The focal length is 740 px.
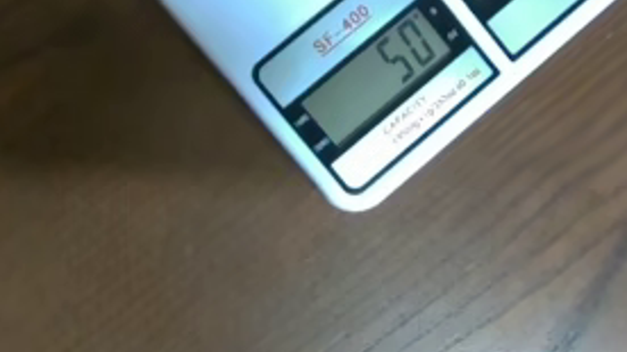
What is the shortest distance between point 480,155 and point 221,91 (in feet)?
0.316

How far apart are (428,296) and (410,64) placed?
0.269ft

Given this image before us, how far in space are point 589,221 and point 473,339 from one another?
2.38 inches

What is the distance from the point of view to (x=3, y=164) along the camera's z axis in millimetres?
263

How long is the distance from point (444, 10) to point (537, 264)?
97 mm

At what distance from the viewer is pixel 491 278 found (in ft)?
0.864

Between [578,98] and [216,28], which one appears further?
[578,98]

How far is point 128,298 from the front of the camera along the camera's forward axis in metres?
0.261

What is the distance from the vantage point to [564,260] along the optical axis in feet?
0.867

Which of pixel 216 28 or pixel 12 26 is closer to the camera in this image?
pixel 216 28

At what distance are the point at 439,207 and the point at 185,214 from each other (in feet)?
0.297

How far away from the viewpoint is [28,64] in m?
0.266

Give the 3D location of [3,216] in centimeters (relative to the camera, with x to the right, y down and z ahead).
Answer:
(-10.7, 1.4, 26.2)

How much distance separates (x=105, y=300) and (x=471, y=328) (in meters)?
0.129

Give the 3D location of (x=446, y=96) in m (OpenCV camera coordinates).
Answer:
(0.046, -0.027, 0.252)

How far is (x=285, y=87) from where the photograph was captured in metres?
0.247

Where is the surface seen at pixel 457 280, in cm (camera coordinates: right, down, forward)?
(5.2, 3.7, 26.3)

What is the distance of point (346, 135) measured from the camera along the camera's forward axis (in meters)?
0.249

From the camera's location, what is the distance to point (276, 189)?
0.868 feet

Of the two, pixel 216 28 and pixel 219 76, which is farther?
pixel 219 76

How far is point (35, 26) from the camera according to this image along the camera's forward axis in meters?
0.267
